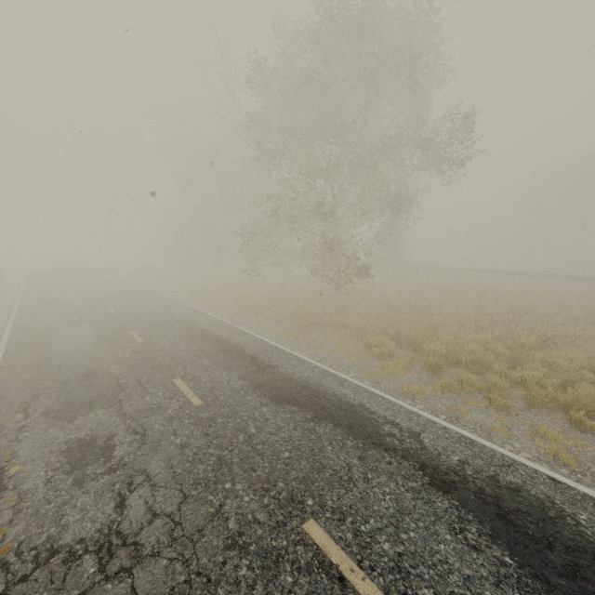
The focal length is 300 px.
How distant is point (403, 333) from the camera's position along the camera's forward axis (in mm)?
11062

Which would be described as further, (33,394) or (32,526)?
(33,394)

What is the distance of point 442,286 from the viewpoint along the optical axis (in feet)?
71.3

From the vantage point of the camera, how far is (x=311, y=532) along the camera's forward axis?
362 cm

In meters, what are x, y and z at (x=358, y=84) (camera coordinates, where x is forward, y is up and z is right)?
(16.48, 11.82, 3.37)

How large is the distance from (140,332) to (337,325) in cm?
777

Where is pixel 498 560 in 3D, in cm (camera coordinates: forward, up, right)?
(333, -294, 226)

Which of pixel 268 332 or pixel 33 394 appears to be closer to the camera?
pixel 33 394

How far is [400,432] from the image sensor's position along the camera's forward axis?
559cm

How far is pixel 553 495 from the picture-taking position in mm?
4262

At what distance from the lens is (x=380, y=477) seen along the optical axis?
4.48m

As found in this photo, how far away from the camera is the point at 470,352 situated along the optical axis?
32.2ft

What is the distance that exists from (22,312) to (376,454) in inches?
686

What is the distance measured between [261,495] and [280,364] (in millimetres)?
4492

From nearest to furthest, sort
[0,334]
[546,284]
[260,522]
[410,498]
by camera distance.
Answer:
[260,522], [410,498], [0,334], [546,284]

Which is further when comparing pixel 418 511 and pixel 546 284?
pixel 546 284

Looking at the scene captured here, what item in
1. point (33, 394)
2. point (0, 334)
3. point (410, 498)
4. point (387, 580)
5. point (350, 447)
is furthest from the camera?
point (0, 334)

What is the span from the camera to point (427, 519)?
3.81 metres

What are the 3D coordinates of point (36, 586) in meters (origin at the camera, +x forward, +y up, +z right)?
(3.11, -3.01, -2.72)

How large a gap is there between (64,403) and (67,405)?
5.5 inches

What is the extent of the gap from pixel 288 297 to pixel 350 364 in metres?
10.1

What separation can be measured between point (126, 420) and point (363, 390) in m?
5.14
